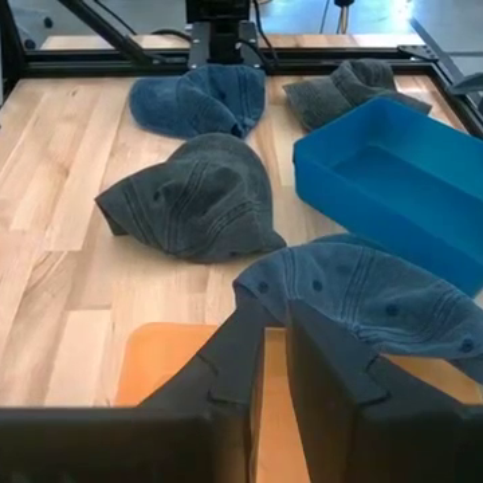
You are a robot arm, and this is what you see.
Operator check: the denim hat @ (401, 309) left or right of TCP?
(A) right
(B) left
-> A
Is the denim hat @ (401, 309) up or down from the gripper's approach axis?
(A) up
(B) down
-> B
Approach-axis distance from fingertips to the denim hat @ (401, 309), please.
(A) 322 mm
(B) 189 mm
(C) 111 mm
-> B
